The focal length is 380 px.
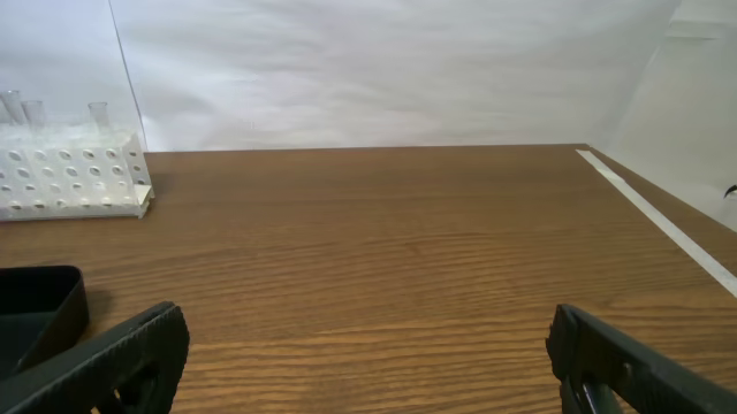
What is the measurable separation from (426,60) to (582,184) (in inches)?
12.11

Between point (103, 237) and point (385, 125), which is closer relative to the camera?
point (103, 237)

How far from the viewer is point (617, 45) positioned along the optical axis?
631 millimetres

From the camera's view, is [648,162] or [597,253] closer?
[597,253]

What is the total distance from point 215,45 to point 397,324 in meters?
0.451

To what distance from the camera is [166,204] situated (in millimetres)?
463

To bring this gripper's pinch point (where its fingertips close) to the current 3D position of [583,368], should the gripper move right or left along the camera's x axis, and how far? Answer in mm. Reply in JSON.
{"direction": "right", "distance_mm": 48}

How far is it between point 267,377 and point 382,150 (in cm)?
44.2

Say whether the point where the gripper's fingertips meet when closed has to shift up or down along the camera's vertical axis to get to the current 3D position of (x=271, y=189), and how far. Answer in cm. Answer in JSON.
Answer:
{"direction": "up", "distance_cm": 6.0}

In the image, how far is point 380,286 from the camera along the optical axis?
363 mm

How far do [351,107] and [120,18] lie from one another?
330 mm

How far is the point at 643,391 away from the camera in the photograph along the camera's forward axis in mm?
67

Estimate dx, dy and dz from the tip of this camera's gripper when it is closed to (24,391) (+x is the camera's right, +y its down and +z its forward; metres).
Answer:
(-0.053, -0.003, -0.042)

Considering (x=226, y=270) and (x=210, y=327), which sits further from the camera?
(x=226, y=270)

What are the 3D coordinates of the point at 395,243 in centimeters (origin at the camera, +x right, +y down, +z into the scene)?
(3.2, 3.7, 42.4)

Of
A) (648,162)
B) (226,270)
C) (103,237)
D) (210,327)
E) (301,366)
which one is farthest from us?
(648,162)

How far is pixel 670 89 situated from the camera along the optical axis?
24.94 inches

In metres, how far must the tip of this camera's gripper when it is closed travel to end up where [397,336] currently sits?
0.229

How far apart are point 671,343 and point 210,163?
584 millimetres

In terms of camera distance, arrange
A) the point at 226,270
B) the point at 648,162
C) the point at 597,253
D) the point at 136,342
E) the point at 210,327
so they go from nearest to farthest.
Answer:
the point at 136,342
the point at 210,327
the point at 226,270
the point at 597,253
the point at 648,162

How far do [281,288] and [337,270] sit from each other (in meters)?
0.058

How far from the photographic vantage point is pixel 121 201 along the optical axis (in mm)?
416

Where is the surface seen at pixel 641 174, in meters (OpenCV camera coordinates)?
(0.487, -0.065, 0.662)

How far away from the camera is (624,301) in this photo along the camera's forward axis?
36.5 centimetres

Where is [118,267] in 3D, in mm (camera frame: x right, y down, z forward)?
(-241, 55, 363)

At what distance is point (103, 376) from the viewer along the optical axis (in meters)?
0.070

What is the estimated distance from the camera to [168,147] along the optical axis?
586mm
